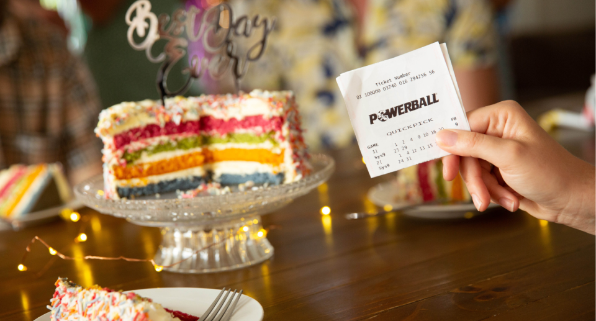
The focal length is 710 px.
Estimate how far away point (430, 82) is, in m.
0.619
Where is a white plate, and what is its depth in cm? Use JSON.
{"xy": [195, 302], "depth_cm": 61.5}
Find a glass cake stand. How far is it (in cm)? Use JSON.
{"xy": [208, 221], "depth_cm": 75.2}
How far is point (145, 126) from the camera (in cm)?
94.0
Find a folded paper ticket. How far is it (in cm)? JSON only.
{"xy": [403, 108], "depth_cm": 62.4}
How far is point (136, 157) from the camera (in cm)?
94.5
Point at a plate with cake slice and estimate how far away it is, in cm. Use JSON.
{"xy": [139, 304], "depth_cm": 53.0}
